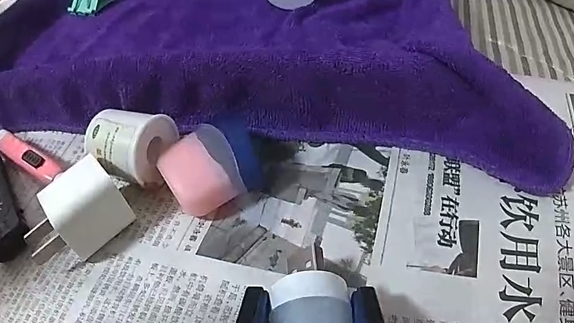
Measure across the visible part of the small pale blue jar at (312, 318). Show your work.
Physical size ~ 2.2 cm
Endpoints: (270, 322), (352, 316)
Size in pixels = sqrt((352 - 270)**2 + (322 - 316)**2) = 82 px
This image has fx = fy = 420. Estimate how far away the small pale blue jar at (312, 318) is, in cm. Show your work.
Depth = focal length * physical size / size in pixels = 420 * 2.2 / 82 = 11.3 cm
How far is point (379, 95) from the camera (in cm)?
15.2
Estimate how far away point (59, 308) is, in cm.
13.3
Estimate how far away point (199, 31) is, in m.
0.238
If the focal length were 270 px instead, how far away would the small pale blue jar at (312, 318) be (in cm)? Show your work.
Depth = focal length * physical size / size in pixels = 270 * 2.2 / 82 = 7.2 cm
